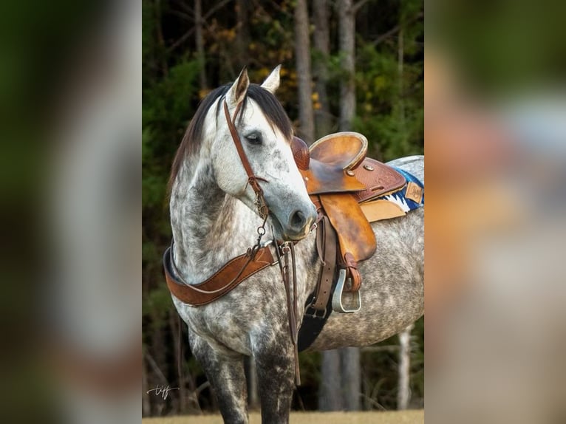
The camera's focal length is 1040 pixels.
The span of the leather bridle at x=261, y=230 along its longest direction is 1.06 metres.
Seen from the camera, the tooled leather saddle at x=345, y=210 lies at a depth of 4.18 metres.
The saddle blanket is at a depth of 4.40 metres.
